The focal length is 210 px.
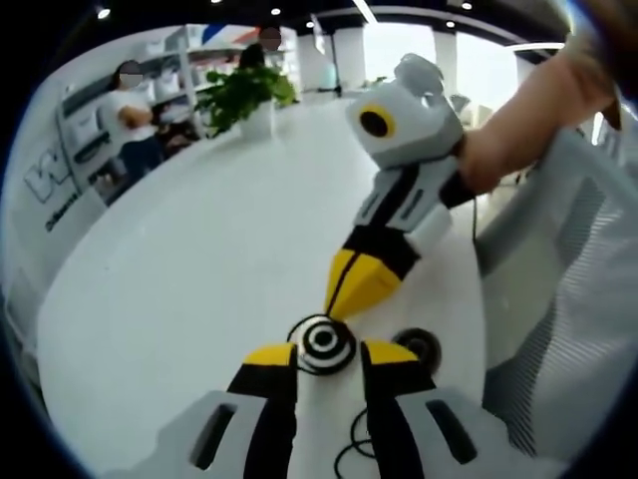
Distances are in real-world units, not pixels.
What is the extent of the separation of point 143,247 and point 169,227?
7.1 cm

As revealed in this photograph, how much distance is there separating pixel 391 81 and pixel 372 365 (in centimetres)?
16.9

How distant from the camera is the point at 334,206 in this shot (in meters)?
0.291

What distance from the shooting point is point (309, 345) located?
13.8 centimetres

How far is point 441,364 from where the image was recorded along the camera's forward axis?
0.425 feet

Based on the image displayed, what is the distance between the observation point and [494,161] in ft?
0.405

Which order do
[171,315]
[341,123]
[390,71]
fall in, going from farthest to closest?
[390,71], [341,123], [171,315]

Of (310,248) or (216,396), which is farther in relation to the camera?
(310,248)

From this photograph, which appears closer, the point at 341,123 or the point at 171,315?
the point at 171,315

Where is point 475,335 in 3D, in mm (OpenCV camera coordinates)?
(129, 77, 138)

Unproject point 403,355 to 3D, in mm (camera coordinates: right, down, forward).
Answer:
(37, 52, 87)

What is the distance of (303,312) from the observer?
18.1 cm

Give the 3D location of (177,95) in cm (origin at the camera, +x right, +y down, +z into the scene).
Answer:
(-147.5, -150.4, 131.4)

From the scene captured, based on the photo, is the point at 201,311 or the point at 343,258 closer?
the point at 343,258

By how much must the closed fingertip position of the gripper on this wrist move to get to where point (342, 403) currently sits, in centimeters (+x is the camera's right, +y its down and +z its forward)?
(0.8, 5.4, 0.6)

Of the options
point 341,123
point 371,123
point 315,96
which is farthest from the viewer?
point 315,96

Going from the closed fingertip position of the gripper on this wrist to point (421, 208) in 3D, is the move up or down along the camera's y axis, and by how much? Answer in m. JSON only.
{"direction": "up", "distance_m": 0.081}

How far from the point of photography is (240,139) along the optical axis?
0.720 meters

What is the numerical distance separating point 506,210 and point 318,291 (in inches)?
8.98

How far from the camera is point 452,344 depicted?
13.9cm

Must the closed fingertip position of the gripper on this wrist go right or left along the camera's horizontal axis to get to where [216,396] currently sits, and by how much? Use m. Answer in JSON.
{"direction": "left", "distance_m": 0.039}

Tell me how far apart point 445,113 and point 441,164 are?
3.6cm

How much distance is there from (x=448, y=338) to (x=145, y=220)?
1.982ft

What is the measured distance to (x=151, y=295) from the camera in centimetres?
20.8

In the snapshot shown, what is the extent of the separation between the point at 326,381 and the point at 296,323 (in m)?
0.057

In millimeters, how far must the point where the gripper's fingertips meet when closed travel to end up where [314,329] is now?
33

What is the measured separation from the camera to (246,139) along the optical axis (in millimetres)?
677
